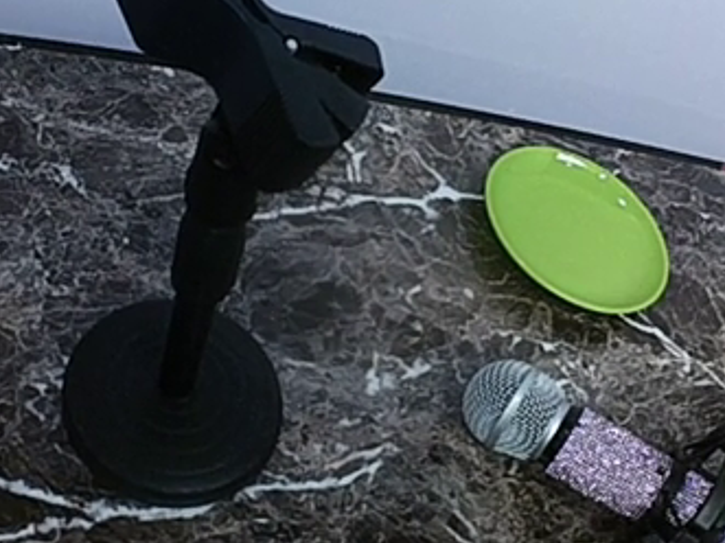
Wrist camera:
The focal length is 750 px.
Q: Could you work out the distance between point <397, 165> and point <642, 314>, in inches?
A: roughly 8.0 inches
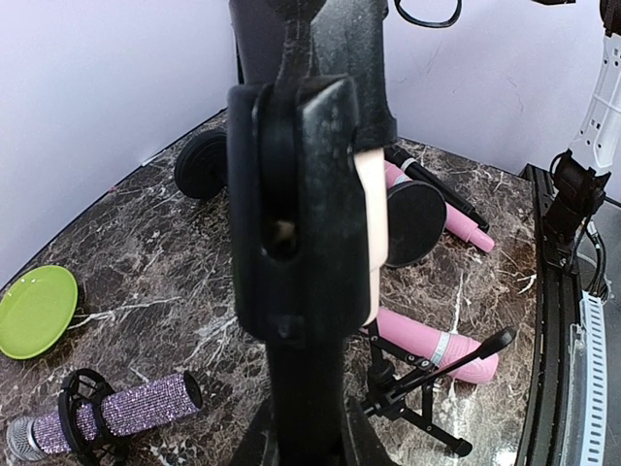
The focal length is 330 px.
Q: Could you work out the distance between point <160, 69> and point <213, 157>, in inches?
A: roughly 11.4 inches
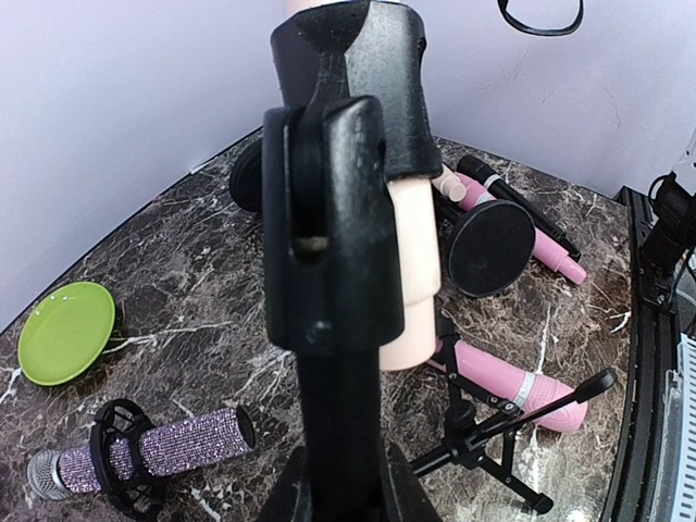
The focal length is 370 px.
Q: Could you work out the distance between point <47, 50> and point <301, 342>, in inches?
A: roughly 21.1 inches
